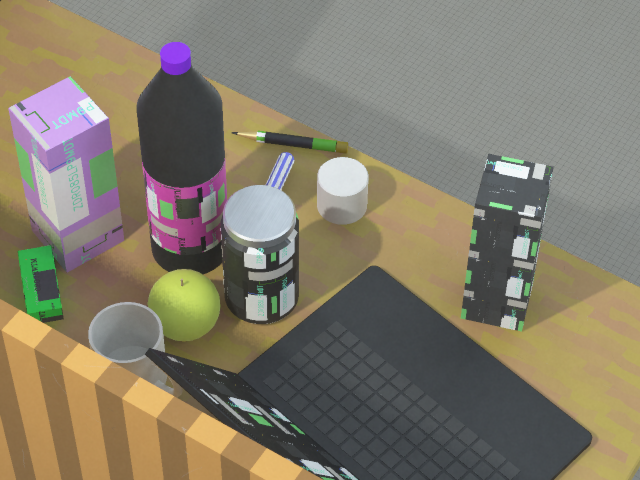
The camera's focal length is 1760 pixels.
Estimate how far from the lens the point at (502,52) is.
In this image, the depth of the point at (502,52) is roughly 11.3 feet.
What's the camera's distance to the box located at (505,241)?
The box located at (505,241) is at a depth of 5.9 feet.
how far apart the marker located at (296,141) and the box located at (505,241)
The actual distance between the marker located at (296,141) and the box located at (505,241) is close to 1.2 feet.
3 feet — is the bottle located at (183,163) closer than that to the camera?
No
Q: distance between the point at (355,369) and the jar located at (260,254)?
The real-world distance between the point at (355,369) and the jar located at (260,254) is approximately 0.5 feet.
